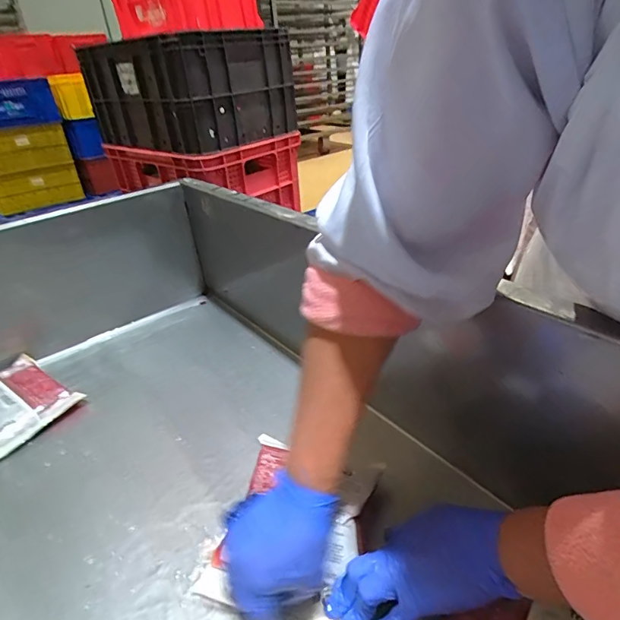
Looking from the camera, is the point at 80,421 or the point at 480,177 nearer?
the point at 480,177

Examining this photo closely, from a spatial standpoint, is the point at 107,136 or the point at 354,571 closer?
the point at 354,571

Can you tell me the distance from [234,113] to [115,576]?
889 millimetres

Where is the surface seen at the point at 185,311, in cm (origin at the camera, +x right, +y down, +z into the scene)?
(-24.2, 0.4, 82.5)

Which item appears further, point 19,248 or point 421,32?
point 19,248

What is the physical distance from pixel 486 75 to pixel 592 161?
65mm

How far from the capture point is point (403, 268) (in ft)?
0.947

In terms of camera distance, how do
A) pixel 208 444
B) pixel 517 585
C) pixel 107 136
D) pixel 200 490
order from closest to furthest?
pixel 517 585 → pixel 200 490 → pixel 208 444 → pixel 107 136

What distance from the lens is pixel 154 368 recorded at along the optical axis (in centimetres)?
67.8

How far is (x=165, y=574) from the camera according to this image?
1.349ft

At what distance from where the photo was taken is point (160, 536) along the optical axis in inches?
17.57

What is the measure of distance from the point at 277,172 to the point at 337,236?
2.893 feet

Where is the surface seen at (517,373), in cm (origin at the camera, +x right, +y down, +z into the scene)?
(26.8, 8.2, 54.9)

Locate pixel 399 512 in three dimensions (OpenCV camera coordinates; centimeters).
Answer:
(9.3, 21.1, 44.2)

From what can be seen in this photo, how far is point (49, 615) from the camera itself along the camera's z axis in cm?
38.6

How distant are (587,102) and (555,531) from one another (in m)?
0.258

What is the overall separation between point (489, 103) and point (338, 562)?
15.23 inches

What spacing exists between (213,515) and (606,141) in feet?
1.538

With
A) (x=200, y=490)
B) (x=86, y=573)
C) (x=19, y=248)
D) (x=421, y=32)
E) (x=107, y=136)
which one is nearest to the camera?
(x=421, y=32)

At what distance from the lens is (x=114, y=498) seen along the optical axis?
490 millimetres

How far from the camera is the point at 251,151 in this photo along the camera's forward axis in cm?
102.7

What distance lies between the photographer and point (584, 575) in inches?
10.05

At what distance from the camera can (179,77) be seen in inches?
33.34
